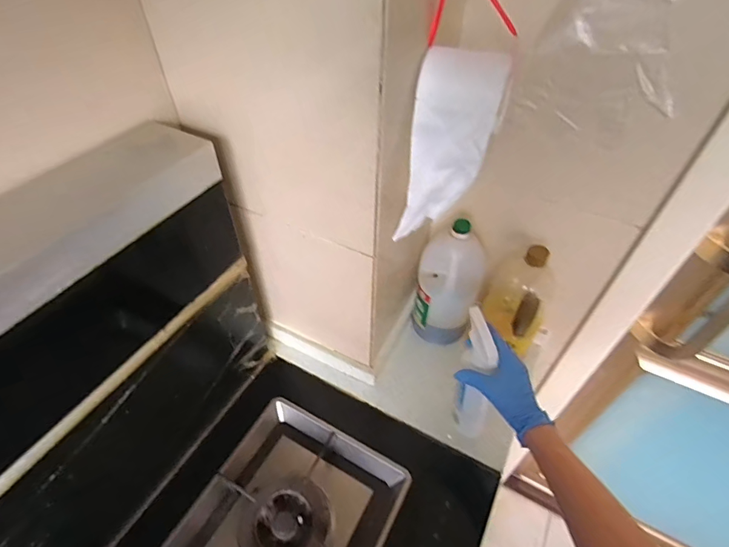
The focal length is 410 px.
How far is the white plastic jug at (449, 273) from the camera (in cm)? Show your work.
Endpoints: (465, 218), (434, 343)
Actual size ≈ 24.8 cm
Size in the image = √((465 - 434)² + (343 - 218)²) = 129 px
Depth = focal length × actual size / size in the image = 410 × 24.8 / 129 = 78.8 cm
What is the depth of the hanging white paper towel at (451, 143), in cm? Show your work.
Endpoints: (449, 47), (401, 239)
Actual size ≈ 24.8 cm
Size in the image = √((449 - 401)² + (239 - 47)²) = 198 px
Depth = focal length × actual size / size in the image = 410 × 24.8 / 198 = 51.4 cm
